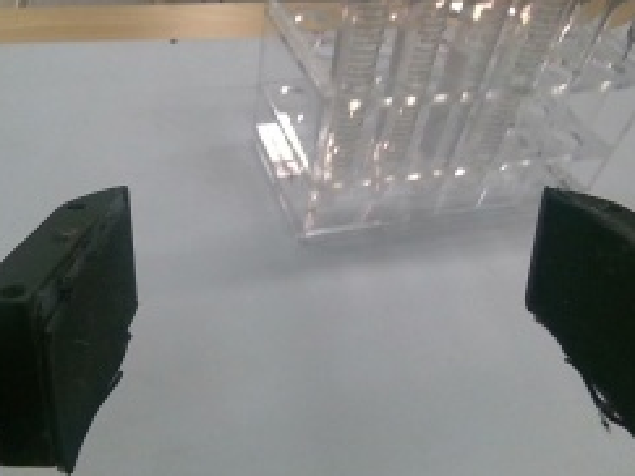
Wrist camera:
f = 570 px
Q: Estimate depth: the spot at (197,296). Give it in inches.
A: 8.5in.
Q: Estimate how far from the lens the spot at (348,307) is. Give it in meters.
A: 0.225m.
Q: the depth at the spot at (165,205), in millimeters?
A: 250mm.
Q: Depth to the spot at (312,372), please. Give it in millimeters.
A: 201mm.
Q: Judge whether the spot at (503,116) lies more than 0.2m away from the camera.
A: Yep.
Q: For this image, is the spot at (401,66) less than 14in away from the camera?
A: Yep.
